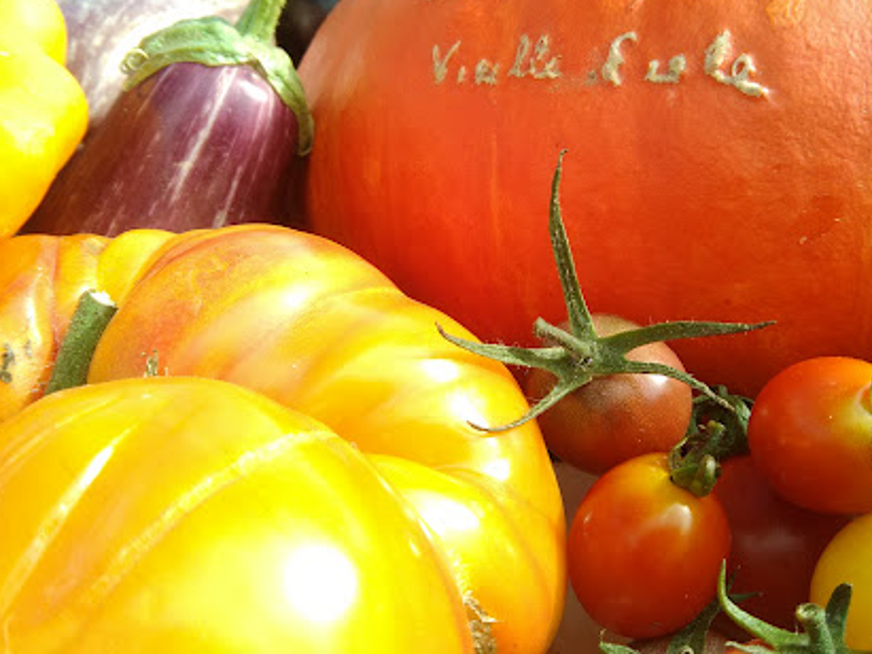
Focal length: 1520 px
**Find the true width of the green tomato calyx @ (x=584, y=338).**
I'd estimate 58 millimetres.

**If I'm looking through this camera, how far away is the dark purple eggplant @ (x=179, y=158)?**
I'd say 346 millimetres.

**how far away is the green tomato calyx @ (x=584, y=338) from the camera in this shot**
Around 275 millimetres.

